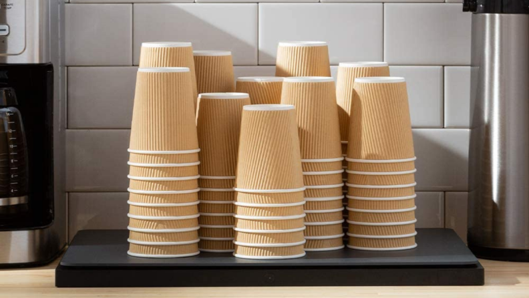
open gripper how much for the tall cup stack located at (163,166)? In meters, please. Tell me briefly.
Close to 0.09 m.
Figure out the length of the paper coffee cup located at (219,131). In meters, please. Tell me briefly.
Best guess, 0.11 m.
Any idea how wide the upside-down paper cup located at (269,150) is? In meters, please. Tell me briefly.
0.08 m or so.
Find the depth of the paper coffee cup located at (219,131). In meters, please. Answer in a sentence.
It's roughly 1.50 m from the lens.
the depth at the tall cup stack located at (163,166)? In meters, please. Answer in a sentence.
The tall cup stack located at (163,166) sits about 1.46 m away.
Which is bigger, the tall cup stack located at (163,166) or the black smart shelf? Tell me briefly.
Going with the black smart shelf.
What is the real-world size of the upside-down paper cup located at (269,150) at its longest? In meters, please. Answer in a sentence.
I'd say 0.11 m.
